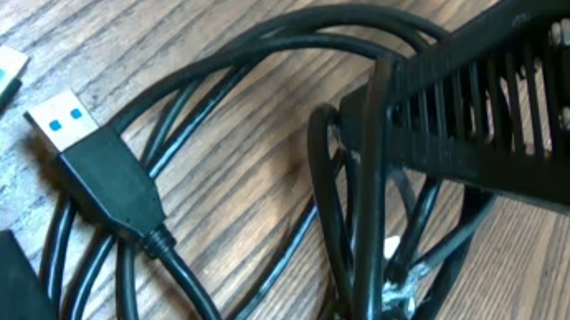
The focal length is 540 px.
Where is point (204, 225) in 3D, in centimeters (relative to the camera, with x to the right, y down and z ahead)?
(-2.4, 2.0, 17.3)

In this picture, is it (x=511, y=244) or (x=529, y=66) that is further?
(x=511, y=244)

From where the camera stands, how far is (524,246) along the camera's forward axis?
24.6 cm

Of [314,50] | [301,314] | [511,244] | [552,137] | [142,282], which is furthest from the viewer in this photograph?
[511,244]

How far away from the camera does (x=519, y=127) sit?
0.417 feet

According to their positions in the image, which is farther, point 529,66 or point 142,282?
point 142,282

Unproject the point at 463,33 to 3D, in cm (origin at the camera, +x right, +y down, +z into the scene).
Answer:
(4.6, -3.3, 13.4)

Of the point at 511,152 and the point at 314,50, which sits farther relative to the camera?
the point at 314,50

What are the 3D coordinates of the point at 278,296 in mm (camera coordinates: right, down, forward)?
(-1, 44, 180)

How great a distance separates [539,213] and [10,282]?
0.737 ft

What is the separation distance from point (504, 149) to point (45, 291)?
0.12 m

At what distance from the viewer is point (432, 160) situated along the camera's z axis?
13.7 cm

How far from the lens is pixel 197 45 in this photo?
0.601 ft

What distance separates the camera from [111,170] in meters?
0.14

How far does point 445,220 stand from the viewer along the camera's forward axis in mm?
223

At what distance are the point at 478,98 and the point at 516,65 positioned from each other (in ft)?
0.04

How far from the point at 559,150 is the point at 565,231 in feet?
0.57

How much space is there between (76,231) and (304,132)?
80 mm

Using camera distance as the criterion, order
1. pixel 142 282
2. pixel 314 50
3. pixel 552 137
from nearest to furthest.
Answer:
1. pixel 552 137
2. pixel 142 282
3. pixel 314 50

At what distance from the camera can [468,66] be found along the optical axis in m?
0.13

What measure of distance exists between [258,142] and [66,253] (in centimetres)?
6.6

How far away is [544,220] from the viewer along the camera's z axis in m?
0.26

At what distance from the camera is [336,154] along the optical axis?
0.19 m
